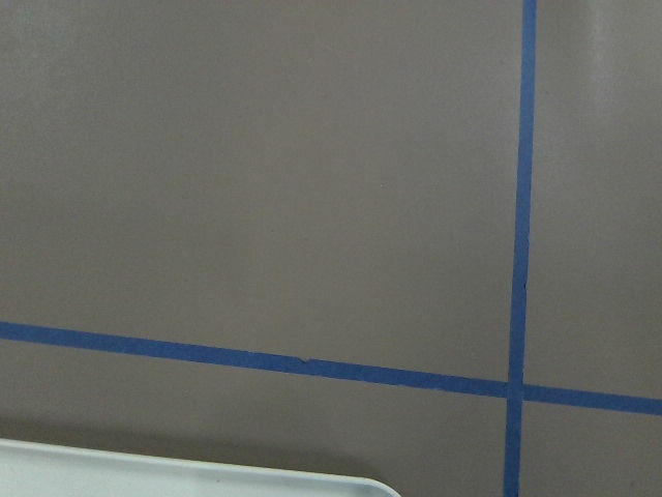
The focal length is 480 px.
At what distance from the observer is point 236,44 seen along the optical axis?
33.2cm

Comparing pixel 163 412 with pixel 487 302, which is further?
pixel 487 302

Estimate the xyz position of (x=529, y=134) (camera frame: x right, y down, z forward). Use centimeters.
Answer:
(13.8, -8.2, 33.7)

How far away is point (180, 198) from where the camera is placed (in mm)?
309

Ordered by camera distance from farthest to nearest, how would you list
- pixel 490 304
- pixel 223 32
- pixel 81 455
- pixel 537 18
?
pixel 537 18 > pixel 223 32 > pixel 490 304 > pixel 81 455

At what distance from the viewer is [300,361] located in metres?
0.296

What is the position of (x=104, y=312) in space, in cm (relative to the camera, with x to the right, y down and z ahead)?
(-13.8, 3.7, 29.2)

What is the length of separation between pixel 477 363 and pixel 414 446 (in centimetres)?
6.4

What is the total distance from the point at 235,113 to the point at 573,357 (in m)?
0.273

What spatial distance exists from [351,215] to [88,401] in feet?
0.637

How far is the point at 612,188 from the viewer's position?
1.096 ft

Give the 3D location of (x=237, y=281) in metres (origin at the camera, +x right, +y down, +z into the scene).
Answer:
(-0.059, 0.019, 0.302)

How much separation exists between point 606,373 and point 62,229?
357 mm

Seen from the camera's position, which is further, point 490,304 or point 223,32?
point 223,32

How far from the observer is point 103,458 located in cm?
27.1

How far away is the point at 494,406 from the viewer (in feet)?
0.984

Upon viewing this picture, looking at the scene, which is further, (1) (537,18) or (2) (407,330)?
(1) (537,18)

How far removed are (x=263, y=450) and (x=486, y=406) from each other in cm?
13.9

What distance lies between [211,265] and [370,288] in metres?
0.102

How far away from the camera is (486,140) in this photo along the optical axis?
1.094 feet

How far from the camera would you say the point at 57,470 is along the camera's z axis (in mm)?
270

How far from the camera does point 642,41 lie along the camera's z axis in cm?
35.9

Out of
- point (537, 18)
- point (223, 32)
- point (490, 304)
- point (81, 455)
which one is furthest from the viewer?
point (537, 18)
